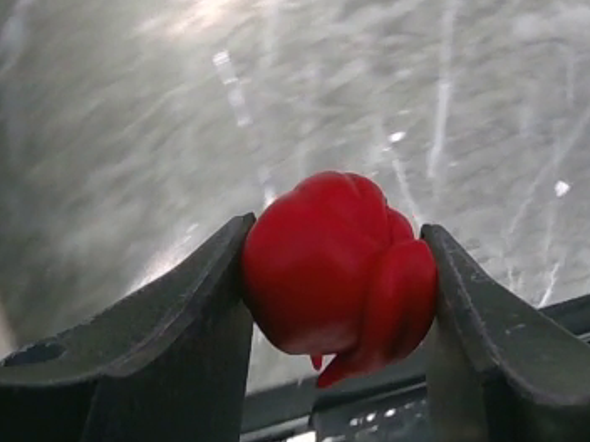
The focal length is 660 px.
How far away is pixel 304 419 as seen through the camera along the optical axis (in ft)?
1.49

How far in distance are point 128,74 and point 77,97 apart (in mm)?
34

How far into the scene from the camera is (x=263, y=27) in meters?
0.38

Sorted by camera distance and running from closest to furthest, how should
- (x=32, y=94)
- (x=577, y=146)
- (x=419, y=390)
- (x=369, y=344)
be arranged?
(x=369, y=344) → (x=577, y=146) → (x=32, y=94) → (x=419, y=390)

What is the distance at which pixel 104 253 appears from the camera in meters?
0.43

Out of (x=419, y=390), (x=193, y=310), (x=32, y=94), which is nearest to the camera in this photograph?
(x=193, y=310)

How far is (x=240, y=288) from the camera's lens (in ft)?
0.41

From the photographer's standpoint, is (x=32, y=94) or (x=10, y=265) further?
(x=10, y=265)

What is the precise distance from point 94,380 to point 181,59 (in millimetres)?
350

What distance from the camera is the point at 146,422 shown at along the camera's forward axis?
7.7 centimetres

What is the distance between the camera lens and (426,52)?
1.233 ft

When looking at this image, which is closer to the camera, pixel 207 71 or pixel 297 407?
pixel 207 71

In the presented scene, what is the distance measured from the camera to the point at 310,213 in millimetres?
118

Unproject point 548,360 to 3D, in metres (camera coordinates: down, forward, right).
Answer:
(0.015, 0.071, 0.028)

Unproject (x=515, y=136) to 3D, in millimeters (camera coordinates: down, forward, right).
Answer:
(-51, 384, 133)

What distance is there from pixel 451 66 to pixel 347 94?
0.211 ft

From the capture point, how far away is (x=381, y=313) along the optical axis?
11.2 centimetres

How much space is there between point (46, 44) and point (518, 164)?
293 millimetres

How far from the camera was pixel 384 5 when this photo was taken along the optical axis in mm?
371

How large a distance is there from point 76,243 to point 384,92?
8.46 inches

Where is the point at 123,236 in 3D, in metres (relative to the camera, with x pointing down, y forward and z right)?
(0.009, 0.428, -0.106)

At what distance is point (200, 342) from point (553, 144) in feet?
1.11
